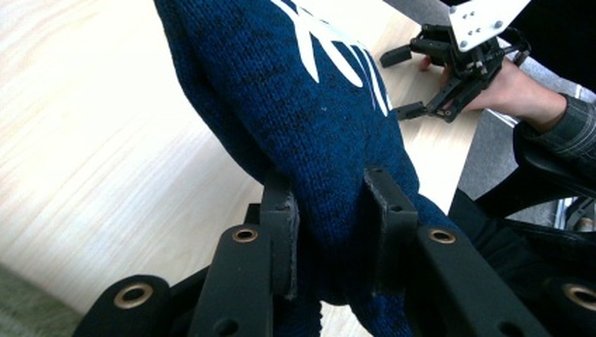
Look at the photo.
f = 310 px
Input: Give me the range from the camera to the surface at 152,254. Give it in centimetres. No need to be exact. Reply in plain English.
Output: The camera is separated from the surface at 152,254 by 29 cm.
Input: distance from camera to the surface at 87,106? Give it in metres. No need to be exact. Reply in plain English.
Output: The surface at 87,106 appears at a camera distance of 0.32 m.
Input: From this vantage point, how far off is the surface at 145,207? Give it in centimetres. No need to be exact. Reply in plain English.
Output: The surface at 145,207 has a depth from the camera of 30 cm.
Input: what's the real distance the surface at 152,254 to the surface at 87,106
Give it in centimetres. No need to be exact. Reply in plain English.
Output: From the surface at 152,254 to the surface at 87,106 it is 17 cm.
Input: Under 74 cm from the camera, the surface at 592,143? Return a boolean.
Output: True
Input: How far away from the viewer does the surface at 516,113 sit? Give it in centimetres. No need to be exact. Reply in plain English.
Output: The camera sees the surface at 516,113 at a depth of 39 cm.
